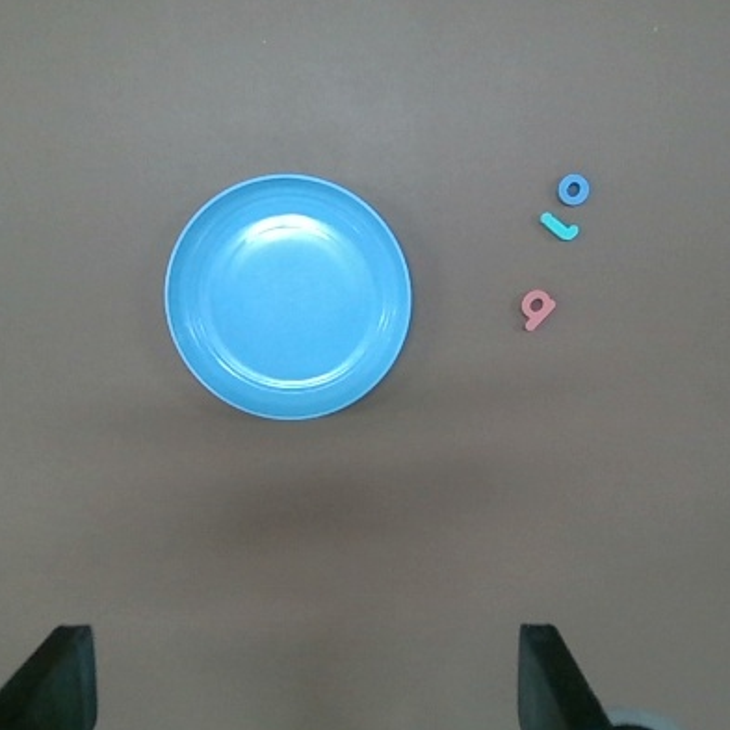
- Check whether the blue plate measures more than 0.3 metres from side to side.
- No
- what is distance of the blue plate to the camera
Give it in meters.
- The depth is 0.598 metres.
